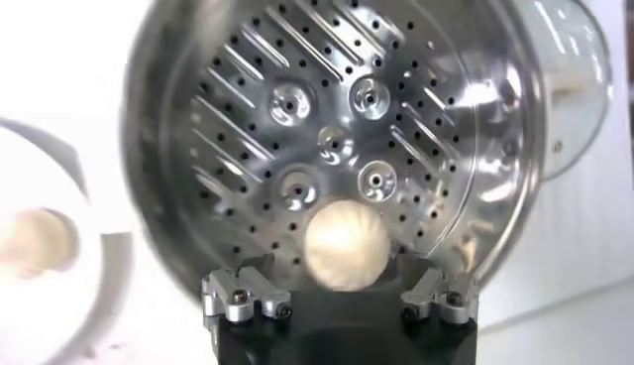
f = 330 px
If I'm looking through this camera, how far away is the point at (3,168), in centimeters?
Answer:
37.0 cm.
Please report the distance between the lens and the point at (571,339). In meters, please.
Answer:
0.433 m.
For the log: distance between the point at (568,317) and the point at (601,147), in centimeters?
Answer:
29.1 cm.
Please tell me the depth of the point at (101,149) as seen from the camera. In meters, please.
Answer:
0.402 m.
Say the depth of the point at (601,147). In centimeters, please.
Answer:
54.4 cm.
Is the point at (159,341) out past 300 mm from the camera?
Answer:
Yes.
